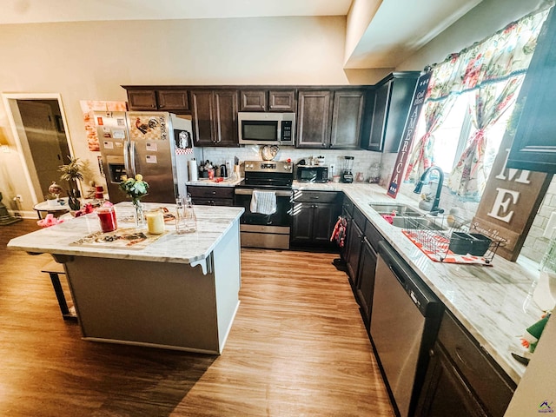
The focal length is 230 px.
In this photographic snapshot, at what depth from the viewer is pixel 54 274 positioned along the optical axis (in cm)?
193

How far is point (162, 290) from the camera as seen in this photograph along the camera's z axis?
160 cm

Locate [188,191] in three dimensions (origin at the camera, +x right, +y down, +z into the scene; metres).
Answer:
(-1.34, -0.25, 3.36)

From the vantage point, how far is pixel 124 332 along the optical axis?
1.75 meters

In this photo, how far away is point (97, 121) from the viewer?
3.05 meters

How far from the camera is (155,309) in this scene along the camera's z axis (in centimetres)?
165

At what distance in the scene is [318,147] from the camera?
3.31m

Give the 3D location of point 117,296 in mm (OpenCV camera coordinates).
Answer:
(-1180, 649, 1658)

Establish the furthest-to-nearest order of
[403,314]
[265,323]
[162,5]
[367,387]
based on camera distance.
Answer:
1. [162,5]
2. [265,323]
3. [367,387]
4. [403,314]

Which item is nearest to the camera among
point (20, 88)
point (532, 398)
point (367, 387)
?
point (532, 398)

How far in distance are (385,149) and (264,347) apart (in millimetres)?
2555

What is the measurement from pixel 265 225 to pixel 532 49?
2.84m

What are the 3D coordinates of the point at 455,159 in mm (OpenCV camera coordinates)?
(1604, -443, 2033)

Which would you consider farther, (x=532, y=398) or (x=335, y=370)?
(x=335, y=370)

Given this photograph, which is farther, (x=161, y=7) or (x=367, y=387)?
(x=161, y=7)

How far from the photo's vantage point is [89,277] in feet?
5.39

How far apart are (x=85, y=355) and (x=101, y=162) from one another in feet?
9.33

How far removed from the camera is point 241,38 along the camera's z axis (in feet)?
10.9

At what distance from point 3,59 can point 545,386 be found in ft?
21.6

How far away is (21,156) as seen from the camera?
13.3 feet

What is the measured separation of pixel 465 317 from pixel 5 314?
3.46 metres

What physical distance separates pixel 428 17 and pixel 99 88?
457 cm

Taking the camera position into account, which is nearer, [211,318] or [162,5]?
[211,318]
